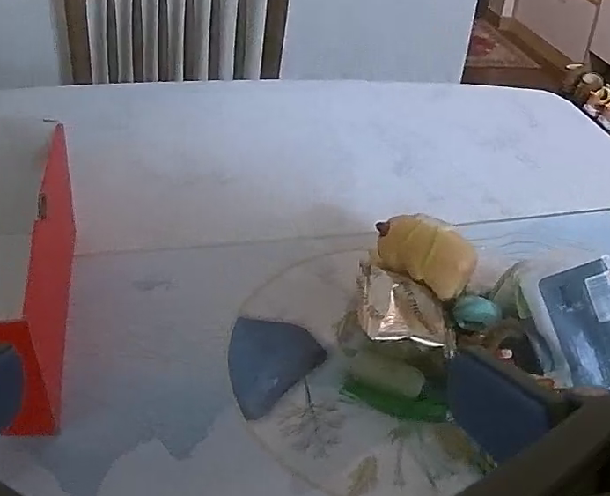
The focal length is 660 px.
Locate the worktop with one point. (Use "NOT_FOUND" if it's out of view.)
column 255, row 143
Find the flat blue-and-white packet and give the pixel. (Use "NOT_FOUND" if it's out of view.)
column 594, row 323
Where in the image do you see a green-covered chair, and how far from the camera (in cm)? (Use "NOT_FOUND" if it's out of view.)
NOT_FOUND
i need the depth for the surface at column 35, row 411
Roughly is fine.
36 cm.
